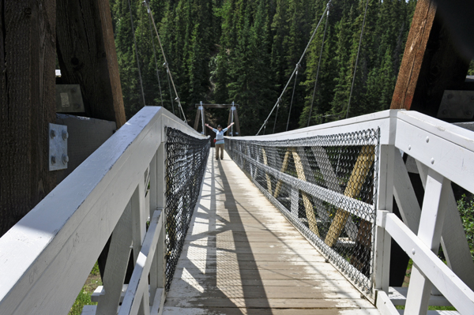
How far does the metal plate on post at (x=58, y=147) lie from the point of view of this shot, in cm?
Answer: 294.0cm
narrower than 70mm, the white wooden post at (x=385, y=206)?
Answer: no
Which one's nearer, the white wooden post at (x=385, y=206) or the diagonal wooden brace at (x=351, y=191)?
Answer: the white wooden post
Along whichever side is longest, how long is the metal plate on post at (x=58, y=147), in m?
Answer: 0.256m
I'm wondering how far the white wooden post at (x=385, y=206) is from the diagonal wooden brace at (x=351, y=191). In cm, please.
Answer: 69.3cm
